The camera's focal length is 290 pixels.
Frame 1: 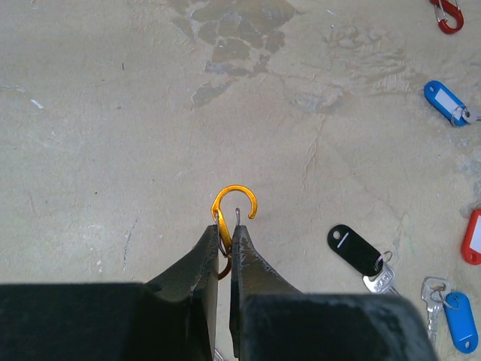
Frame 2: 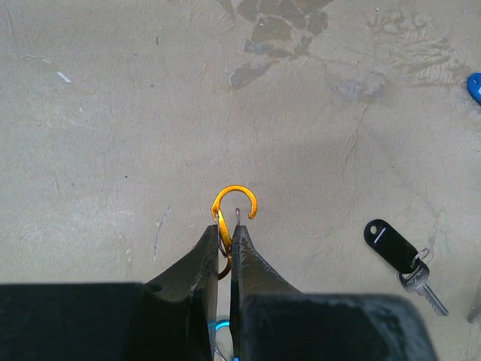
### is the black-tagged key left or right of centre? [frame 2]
Right.

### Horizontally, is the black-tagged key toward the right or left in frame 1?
Right.

